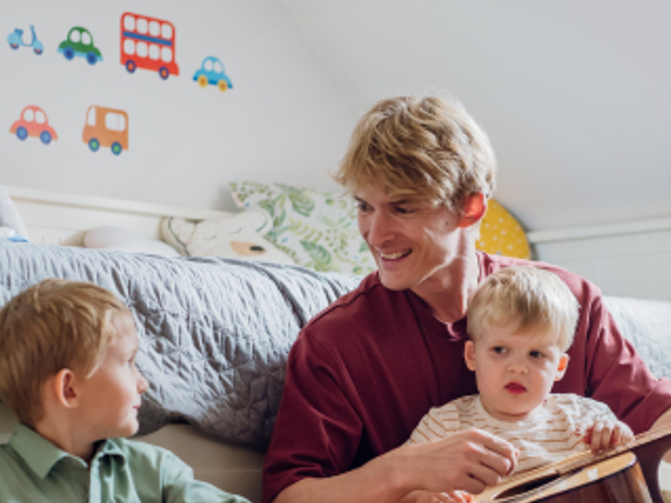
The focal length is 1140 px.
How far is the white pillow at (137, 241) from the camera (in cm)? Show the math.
Edges: (83, 240), (178, 252)
Physical span ≈ 21.4 cm
Span in pixels = √((178 − 83)² + (252 − 240)²) = 96 px
Depth = focal length × physical span ÷ span in pixels = 1140 × 21.4 ÷ 96 = 254.1 cm
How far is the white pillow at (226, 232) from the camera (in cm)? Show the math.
Edges: (165, 241), (283, 250)
Physical span ≈ 29.0 cm
Span in pixels = √((283 − 165)² + (250 − 241)²) = 118 px
Depth = focal length × physical span ÷ span in pixels = 1140 × 29.0 ÷ 118 = 280.2 cm
